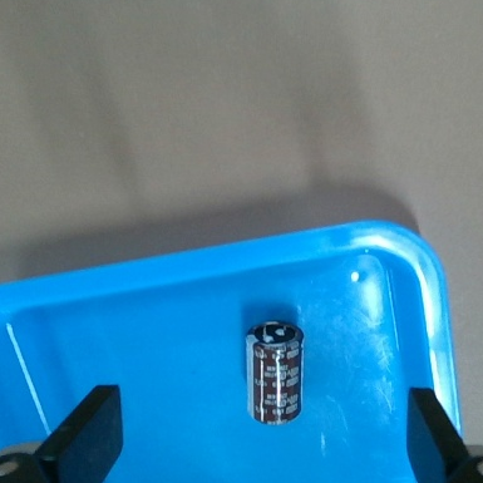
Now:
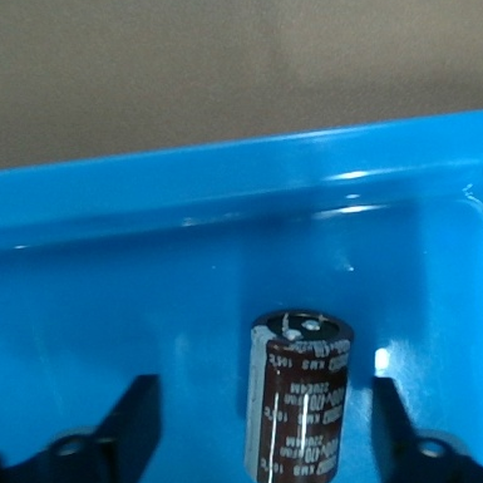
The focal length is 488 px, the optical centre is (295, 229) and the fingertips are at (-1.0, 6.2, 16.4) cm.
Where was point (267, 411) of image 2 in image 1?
[256, 380]
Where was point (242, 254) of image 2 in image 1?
[240, 291]
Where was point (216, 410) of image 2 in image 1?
[228, 375]
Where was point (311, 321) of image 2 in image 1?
[280, 329]
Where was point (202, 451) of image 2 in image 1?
[225, 402]
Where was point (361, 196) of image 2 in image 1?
[307, 257]
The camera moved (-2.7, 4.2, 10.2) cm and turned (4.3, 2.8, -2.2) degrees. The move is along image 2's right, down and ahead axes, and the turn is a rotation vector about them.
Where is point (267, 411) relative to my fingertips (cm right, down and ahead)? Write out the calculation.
Same point in image 1: (256, 380)
Lens distortion: small
With the camera's turn undone = (256, 380) rotated by (-4.3, -2.8, 2.2) degrees = (224, 420)
Disparity in x = 224 - 267 = -43 px
Pixels from centre = 224 - 295 = -71 px
Depth = (focal length × move right - pixels from centre × move ahead) / disparity = (488 × (-2.7) - (-71) × 10.2) / (-43) = (-1317.6 - (-724.2)) / (-43) = -593.4 / (-43) = 13.8 cm
Right of the camera = (x - centre x) × depth / focal length = (267 - 295) × 13.8 / 488 = -0.8 cm
Down from the camera = (y - centre y) × depth / focal length = (411 - 229) × 13.8 / 488 = 5.1 cm
Offset = (right, down, depth) - fingertips = (-0.8, 5.1, 13.8) - (-1.0, 6.2, 16.4) = (0.2, -1.1, -2.6) cm
Between the fingers? maybe
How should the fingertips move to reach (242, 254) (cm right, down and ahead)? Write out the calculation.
Same point in image 1: (240, 291)
Lens distortion: small
With the camera's turn undone = (240, 291) rotated by (-4.3, -2.8, 2.2) degrees = (212, 327)
Disparity in y = 327 - 254 = 73 px
Pixels from centre = 327 - 229 = 98 px
Depth = (focal length × move down - pixels from centre × move ahead) / disparity = (488 × 4.2 - 98 × 10.2) / 73 = (2049.6 - 999.6) / 73 = 1050 / 73 = 14.4 cm
Right of the camera = (x - centre x) × depth / focal length = (242 - 295) × 14.4 / 488 = -1.6 cm
Down from the camera = (y - centre y) × depth / focal length = (254 - 229) × 14.4 / 488 = 0.7 cm
Offset = (right, down, depth) - fingertips = (-1.6, 0.7, 14.4) - (-1.0, 6.2, 16.4) = (-0.6, -5.5, -2.0) cm
Between the fingers? no
